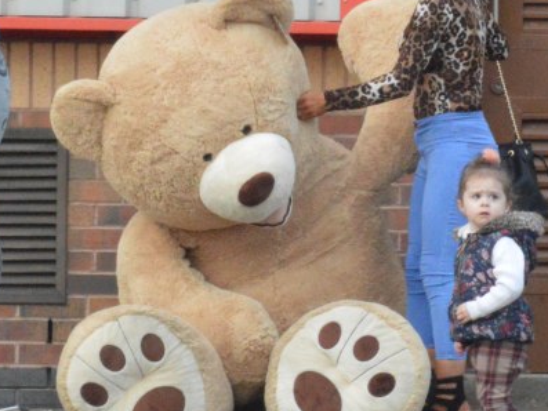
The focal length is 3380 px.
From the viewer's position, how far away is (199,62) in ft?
40.9

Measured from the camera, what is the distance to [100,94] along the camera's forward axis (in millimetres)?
12439

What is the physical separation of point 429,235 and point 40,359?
2.85m

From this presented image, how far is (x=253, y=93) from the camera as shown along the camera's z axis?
40.9 ft

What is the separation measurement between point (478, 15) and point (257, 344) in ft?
4.98

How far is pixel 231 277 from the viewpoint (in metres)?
13.2

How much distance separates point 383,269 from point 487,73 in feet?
6.39

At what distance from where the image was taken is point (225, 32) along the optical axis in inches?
499

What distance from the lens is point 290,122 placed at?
500 inches

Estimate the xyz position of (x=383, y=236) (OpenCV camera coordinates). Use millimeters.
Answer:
(436, 124, 13516)

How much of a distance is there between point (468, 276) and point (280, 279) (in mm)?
1606

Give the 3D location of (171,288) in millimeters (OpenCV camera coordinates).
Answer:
(-390, 319, 12958)

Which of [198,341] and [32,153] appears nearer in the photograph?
[198,341]

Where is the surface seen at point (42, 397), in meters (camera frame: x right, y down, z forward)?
(-1.02, 0.85, 14.98)

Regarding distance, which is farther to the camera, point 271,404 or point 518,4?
point 518,4

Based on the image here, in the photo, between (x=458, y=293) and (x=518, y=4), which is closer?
(x=458, y=293)

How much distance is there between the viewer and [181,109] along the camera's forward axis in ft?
40.5

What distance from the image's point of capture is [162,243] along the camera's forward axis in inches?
515

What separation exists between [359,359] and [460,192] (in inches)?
30.0

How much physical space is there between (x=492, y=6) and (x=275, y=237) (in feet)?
7.73

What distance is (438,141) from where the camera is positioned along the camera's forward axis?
1279 cm
